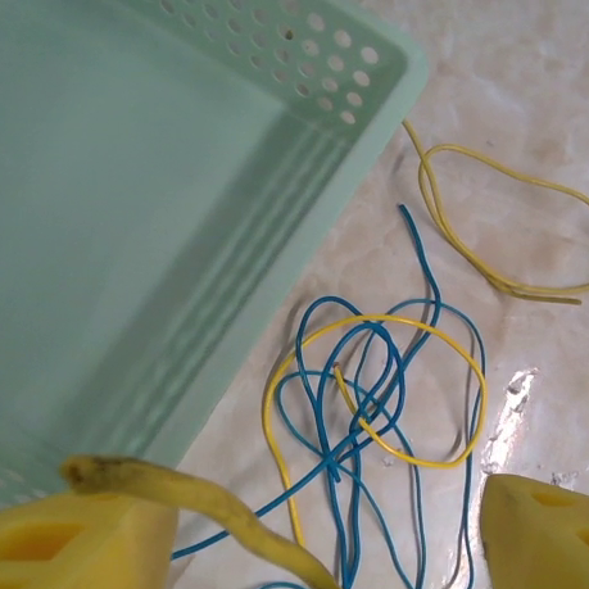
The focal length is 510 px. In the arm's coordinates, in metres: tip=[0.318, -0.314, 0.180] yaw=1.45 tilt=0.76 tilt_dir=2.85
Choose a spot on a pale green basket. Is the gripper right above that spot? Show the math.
Pale green basket: pixel (141, 166)
Spot straight below the gripper: (275, 474)
Offset right in the image ≈ -0.079 m
Offset up in the image ≈ 0.159 m
Image right, in the arm's axes = (cos(yaw), sin(yaw)) = (cos(1.45), sin(1.45)) = (0.121, 0.993)
Image up, in the arm's axes = (-sin(yaw), cos(yaw)) = (-0.993, 0.121)
Move = offset right × image right + offset up × image up = -0.079 × (0.121, 0.993) + 0.159 × (-0.993, 0.121) = (-0.167, -0.059) m
New position = tip + move = (0.318, -0.314) + (-0.167, -0.059) = (0.151, -0.373) m
Length of the move = √((-0.167)² + (-0.059)²) = 0.177 m
Lined up (within 0.02 m)? 0.177 ≥ 0.02, so no
